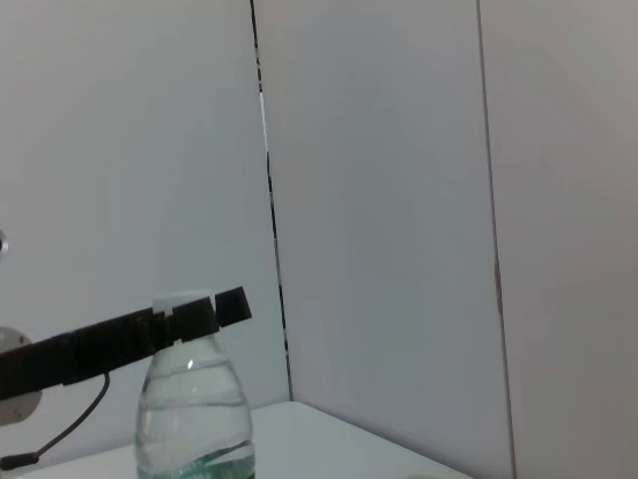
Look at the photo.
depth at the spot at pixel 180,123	34.8 inches.
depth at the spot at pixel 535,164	23.3 inches.
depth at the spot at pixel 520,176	23.9 inches.
